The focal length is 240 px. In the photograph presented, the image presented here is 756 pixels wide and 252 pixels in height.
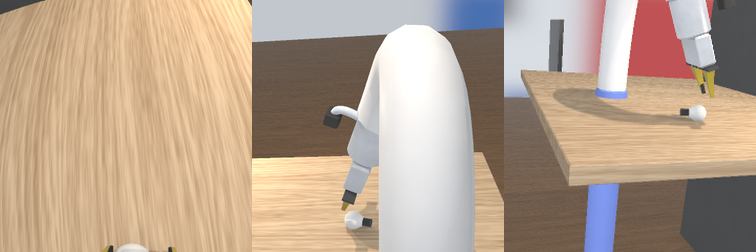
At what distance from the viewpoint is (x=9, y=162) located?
0.891 feet

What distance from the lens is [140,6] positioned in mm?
376

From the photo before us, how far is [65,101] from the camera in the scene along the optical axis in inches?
11.80

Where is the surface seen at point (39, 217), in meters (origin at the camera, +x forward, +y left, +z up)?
(0.236, 0.096, -0.095)

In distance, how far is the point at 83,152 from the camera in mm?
263

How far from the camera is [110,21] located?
36.4 centimetres

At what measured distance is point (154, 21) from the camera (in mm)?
352

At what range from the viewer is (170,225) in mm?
214

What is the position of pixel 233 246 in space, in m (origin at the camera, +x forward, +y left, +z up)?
(0.194, -0.102, -0.116)

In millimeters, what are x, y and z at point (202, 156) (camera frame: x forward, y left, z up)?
(242, -80, -31)

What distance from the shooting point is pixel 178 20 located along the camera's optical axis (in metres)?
0.35

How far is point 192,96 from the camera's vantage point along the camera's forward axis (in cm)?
27.8
